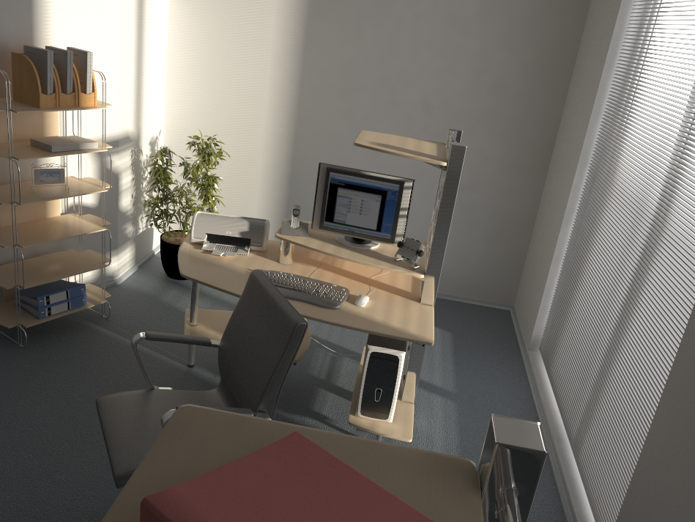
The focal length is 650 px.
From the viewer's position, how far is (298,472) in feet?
2.79

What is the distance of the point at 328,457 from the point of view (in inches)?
35.1

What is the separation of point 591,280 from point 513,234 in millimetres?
1530

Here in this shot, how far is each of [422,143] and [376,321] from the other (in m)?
1.03

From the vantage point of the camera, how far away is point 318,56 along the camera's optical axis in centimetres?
481

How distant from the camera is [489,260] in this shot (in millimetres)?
5194

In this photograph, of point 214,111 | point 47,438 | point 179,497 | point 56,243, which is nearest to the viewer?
point 179,497

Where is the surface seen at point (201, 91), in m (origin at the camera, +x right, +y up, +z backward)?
(-1.13, 1.31, -5.01)

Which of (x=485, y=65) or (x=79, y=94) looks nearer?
(x=79, y=94)

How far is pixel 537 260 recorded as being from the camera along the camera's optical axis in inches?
187

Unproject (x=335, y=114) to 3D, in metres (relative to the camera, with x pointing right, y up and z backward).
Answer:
(-0.10, 1.12, -4.94)

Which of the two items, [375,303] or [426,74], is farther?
[426,74]

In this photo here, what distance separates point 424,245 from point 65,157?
233 cm

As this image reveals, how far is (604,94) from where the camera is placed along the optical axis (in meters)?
3.91

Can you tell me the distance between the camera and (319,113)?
4955 mm

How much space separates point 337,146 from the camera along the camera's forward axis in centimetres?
503

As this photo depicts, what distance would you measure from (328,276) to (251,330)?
3.47 feet

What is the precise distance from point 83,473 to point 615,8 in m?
3.80

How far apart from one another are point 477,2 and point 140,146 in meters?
2.63

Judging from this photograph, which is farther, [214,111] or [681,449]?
[214,111]

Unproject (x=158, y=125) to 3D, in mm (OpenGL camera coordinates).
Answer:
(-1469, 1051, -5025)

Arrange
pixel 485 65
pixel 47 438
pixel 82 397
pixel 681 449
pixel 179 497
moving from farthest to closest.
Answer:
pixel 485 65 → pixel 82 397 → pixel 47 438 → pixel 681 449 → pixel 179 497

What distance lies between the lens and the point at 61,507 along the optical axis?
8.90 feet
